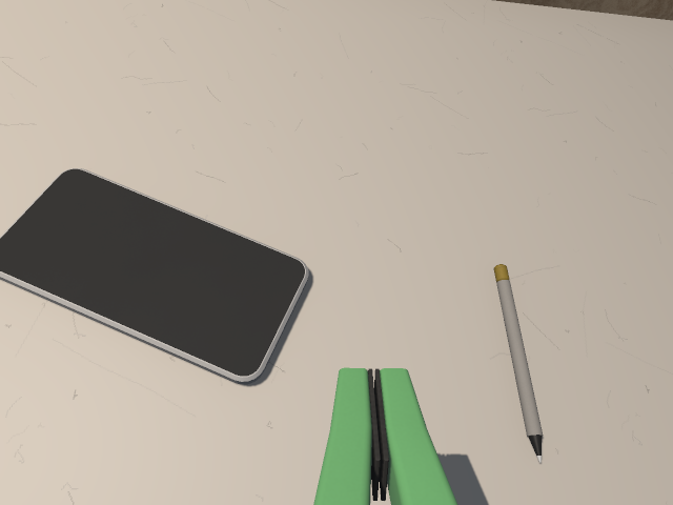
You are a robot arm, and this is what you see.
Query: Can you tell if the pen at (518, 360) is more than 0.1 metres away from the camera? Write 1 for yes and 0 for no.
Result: 1
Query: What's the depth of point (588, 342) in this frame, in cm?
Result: 25.8 centimetres.
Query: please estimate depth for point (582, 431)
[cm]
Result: 23.3 centimetres.
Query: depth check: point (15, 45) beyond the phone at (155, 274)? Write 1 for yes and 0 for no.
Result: 1
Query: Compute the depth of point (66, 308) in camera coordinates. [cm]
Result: 22.7 centimetres.
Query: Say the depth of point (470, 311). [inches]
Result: 10.1 inches.
